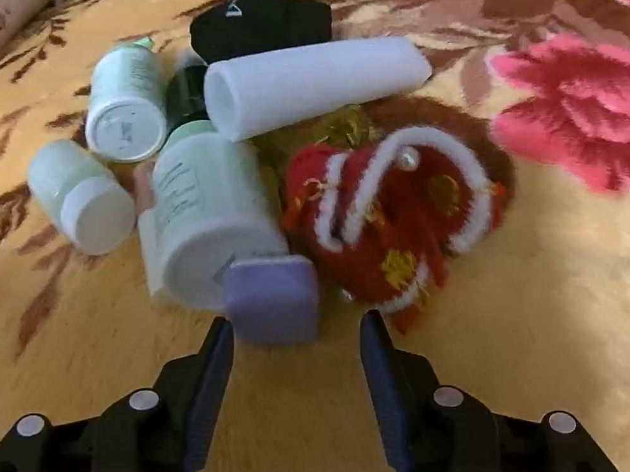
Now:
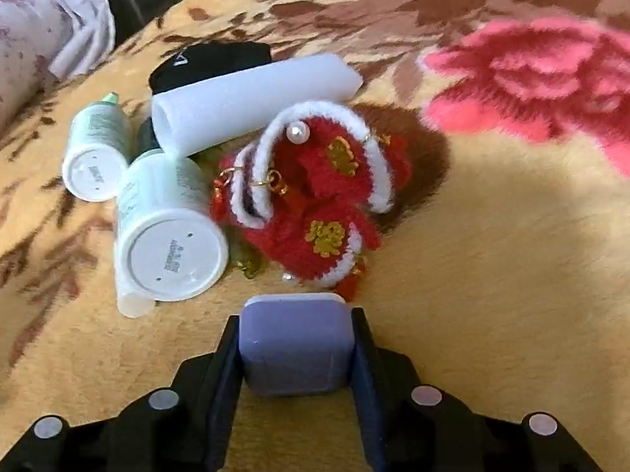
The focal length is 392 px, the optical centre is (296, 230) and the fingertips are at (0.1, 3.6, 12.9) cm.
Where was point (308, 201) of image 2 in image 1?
[392, 228]
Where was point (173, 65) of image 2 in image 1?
[224, 15]
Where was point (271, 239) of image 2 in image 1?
[344, 261]
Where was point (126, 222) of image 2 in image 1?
[182, 219]
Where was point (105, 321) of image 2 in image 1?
[129, 307]
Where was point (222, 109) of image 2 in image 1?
[290, 91]
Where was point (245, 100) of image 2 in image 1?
[314, 83]
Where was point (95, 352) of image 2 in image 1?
[119, 343]
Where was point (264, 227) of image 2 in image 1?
[342, 250]
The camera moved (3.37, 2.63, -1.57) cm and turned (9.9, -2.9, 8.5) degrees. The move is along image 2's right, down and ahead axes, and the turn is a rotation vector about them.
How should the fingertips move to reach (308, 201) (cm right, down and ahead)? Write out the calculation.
Same point in image 1: (392, 228)
Lens distortion: small
Corrected for the turn = (392, 228) rotated by (-9.9, 2.9, -8.5) degrees = (418, 280)
Disparity in x = 418 - 308 = 110 px
Pixels from centre = 418 - 296 = 122 px
Depth = (focal length * move right - pixels from centre * move ahead) / disparity = (392 * 3.37 - 122 * (-1.57)) / 110 = (1321.04 - (-191.54)) / 110 = 1512.58 / 110 = 13.8 cm
Right of the camera = (x - centre x) * depth / focal length = (308 - 296) * 13.8 / 392 = 0.4 cm
Down from the camera = (y - centre y) * depth / focal length = (201 - 230) * 13.8 / 392 = -1.0 cm
From the fingertips = (right, down, depth) - fingertips = (0.4, -1.0, 13.8) - (0.1, 3.6, 12.9) = (0.3, -4.6, 0.9) cm
Would the fingertips close on that exact spot? no
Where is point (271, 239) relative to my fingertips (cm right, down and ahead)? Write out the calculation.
Same point in image 1: (344, 261)
Lens distortion: small
Corrected for the turn = (344, 261) rotated by (-9.9, 2.9, -8.5) degrees = (375, 322)
Disparity in x = 375 - 271 = 104 px
Pixels from centre = 375 - 296 = 79 px
Depth = (focal length * move right - pixels from centre * move ahead) / disparity = (392 * 3.37 - 79 * (-1.57)) / 104 = (1321.04 - (-124.03)) / 104 = 1445.07 / 104 = 13.9 cm
Right of the camera = (x - centre x) * depth / focal length = (271 - 296) * 13.9 / 392 = -0.9 cm
Down from the camera = (y - centre y) * depth / focal length = (239 - 230) * 13.9 / 392 = 0.3 cm
From the fingertips = (right, down, depth) - fingertips = (-0.9, 0.3, 13.9) - (0.1, 3.6, 12.9) = (-1.0, -3.3, 1.0) cm
Would the fingertips close on that exact spot? no
